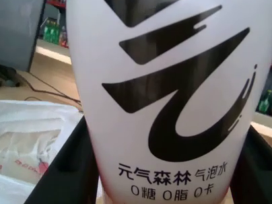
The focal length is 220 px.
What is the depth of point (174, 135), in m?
0.065
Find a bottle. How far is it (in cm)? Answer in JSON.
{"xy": [173, 93], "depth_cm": 5.9}
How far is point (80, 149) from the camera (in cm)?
9.0
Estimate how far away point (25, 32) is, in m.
0.568
